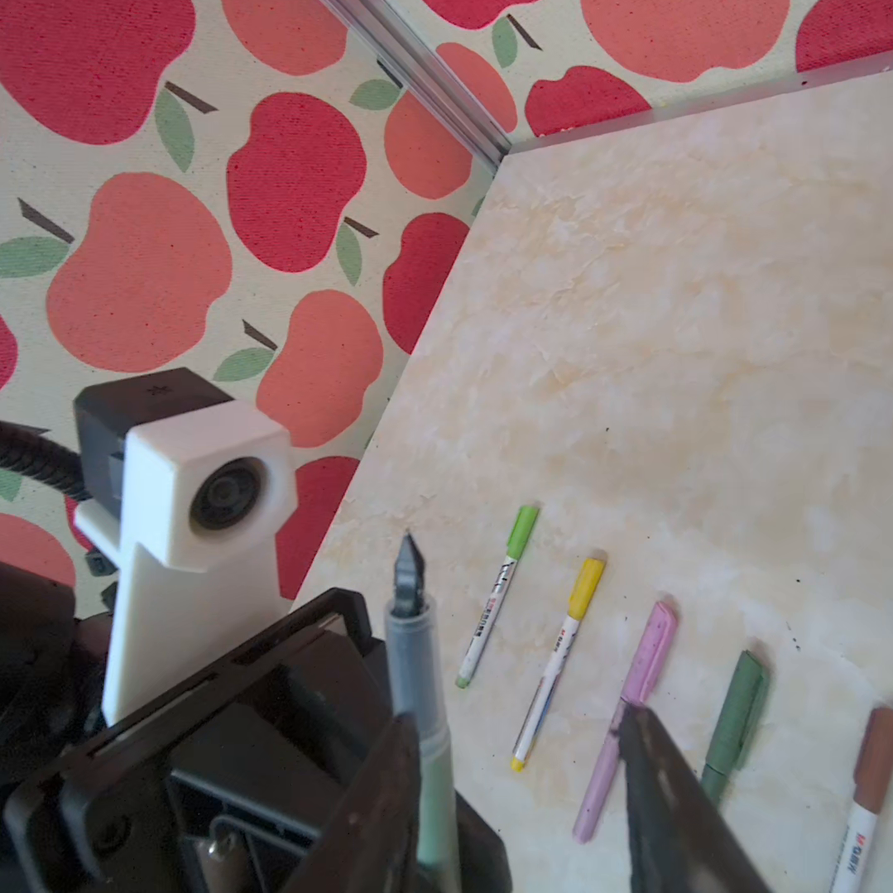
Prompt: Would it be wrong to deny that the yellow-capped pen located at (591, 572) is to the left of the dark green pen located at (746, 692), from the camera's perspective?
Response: yes

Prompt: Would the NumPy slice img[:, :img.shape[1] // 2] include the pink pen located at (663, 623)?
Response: no

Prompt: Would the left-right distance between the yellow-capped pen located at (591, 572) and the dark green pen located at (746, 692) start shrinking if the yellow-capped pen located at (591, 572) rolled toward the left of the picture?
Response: no

